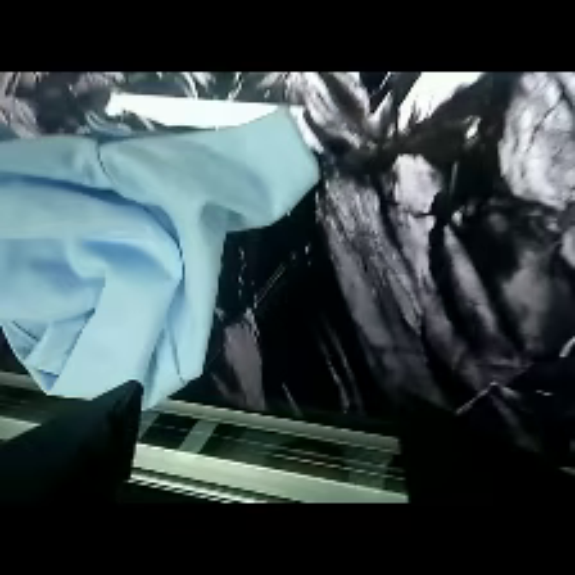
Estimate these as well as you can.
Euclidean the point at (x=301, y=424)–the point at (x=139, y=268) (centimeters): 15.6
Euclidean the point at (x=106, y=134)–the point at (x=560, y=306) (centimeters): 28.8
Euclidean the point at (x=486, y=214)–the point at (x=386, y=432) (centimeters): 15.3
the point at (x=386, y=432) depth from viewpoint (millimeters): 389
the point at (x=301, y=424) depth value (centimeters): 40.6
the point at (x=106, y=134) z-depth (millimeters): 372
